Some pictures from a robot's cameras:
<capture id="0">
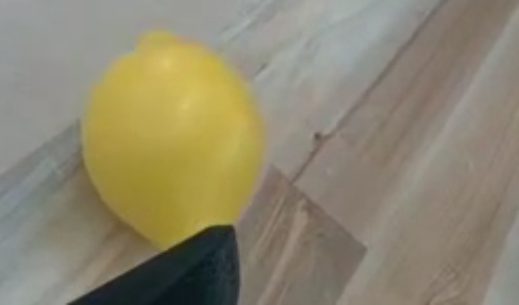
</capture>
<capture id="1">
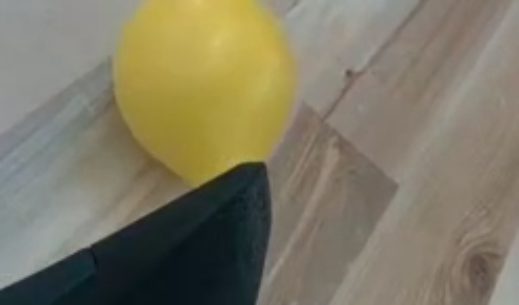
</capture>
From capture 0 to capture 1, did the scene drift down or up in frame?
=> up
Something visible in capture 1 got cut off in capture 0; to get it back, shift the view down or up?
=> down
